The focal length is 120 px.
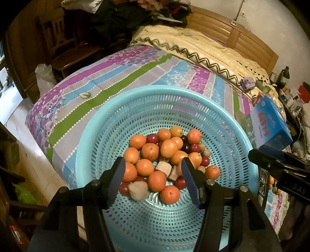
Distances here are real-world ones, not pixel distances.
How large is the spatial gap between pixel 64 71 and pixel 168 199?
973 millimetres

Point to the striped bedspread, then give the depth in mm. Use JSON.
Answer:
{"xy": [124, 77], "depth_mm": 423}

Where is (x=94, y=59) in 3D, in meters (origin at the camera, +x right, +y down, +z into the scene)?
(-0.507, -0.582, 0.781)

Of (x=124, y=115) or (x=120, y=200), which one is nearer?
(x=120, y=200)

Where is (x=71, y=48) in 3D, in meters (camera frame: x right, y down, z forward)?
(-0.824, -0.799, 0.754)

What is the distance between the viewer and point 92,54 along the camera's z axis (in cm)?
73.6

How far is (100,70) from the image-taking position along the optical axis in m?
0.441

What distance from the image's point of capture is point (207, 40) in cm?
89.0

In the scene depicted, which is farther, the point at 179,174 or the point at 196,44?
the point at 196,44

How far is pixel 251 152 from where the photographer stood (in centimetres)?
12.4

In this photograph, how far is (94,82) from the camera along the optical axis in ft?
1.258

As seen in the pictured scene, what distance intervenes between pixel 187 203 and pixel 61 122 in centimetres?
38.4

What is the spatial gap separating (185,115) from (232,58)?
1.094 m

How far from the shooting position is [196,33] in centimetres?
91.2

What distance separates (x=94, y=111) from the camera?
30.9 cm

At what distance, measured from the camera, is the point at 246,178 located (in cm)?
18.5

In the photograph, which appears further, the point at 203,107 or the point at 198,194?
the point at 203,107

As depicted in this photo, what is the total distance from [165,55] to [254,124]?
23.27 inches
